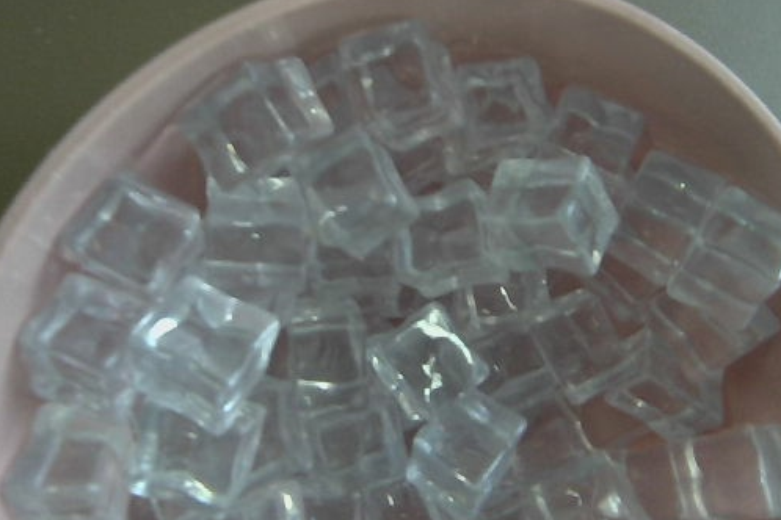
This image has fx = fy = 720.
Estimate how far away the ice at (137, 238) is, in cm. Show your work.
Real size ≈ 2.4 cm
Endpoints: (81, 210), (184, 261)
Size in the image = √((184 − 81)² + (261 − 210)²) = 115 px
Depth = focal length × real size ÷ size in the image = 720 × 2.4 ÷ 115 = 15.0 cm
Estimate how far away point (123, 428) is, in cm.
16.1
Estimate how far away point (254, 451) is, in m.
0.17
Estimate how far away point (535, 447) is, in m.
0.20
